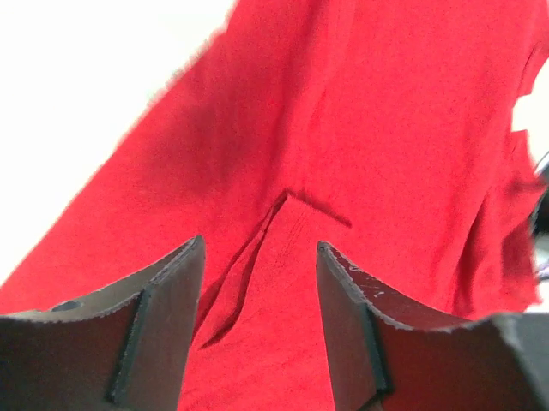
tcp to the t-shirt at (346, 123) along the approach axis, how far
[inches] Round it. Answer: Approximately 5 inches.
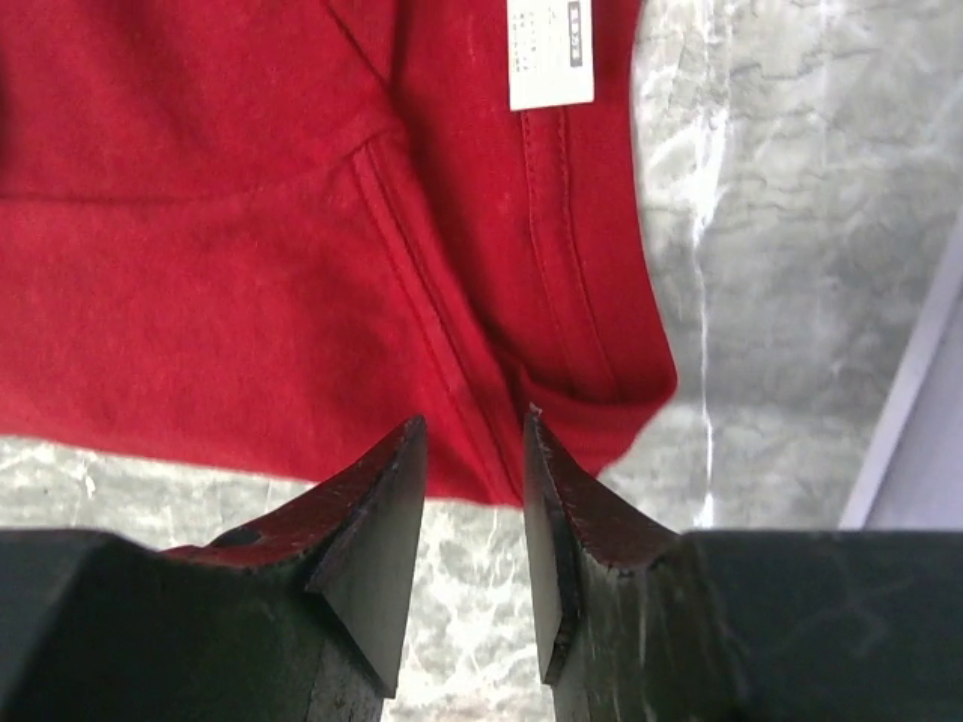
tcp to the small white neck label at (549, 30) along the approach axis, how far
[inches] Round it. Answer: Approximately 2 inches.
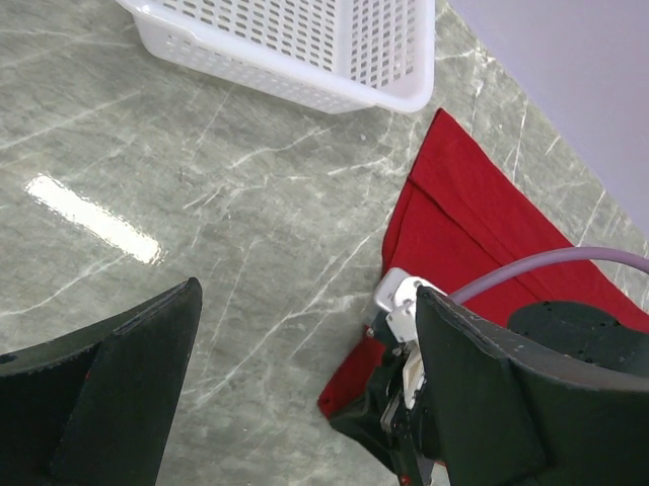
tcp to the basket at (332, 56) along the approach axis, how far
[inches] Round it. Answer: Approximately 14 inches.
